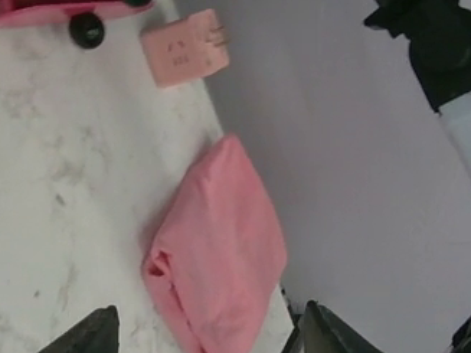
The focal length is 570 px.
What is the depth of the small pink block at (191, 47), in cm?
58.4
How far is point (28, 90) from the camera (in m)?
0.45
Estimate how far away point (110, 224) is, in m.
0.52
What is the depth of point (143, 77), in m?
0.57
